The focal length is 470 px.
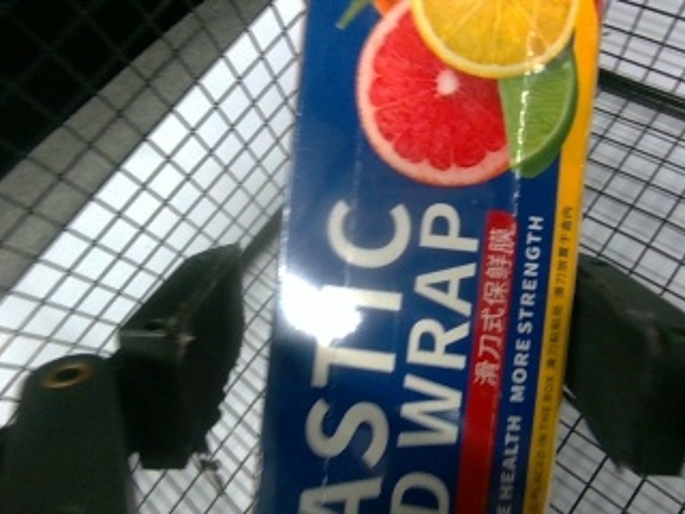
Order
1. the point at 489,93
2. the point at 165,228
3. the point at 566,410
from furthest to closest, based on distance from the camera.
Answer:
the point at 165,228 > the point at 566,410 > the point at 489,93

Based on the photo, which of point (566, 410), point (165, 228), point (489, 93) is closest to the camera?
point (489, 93)

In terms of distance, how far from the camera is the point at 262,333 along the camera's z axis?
21.2cm

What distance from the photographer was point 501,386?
0.208 ft

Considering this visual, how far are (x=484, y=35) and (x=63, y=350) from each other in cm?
24.2

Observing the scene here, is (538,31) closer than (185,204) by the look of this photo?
Yes

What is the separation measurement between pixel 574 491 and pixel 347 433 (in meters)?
0.143

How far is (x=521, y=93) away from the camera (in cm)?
6.3

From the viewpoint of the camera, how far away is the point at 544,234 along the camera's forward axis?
6.4cm

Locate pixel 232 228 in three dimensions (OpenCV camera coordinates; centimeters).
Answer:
(-5.5, -1.5, 23.4)

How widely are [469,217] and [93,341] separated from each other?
221 millimetres

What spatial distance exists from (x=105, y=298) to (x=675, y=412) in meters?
0.239

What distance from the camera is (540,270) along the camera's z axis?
2.50 inches

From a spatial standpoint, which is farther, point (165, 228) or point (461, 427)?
point (165, 228)

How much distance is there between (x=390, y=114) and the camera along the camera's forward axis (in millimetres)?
63

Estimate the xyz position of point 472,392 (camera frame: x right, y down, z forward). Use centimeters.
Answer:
(1.8, 1.9, 6.3)

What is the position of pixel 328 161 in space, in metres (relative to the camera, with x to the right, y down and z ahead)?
(-0.002, -0.013, 0.064)

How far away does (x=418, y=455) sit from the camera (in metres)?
0.063

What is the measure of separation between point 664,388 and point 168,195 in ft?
0.775

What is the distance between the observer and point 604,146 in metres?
0.204

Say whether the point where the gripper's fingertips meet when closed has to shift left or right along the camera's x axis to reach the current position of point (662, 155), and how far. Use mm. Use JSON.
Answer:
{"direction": "right", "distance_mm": 127}

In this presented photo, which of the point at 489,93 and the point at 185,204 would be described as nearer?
the point at 489,93

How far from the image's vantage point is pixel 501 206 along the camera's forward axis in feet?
0.207

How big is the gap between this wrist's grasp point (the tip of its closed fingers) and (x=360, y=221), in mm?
50

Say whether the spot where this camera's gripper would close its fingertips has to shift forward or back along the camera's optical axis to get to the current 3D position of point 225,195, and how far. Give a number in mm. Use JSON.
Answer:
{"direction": "forward", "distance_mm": 129}

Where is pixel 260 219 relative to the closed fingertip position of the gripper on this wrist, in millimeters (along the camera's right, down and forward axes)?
(-50, -25, 119)
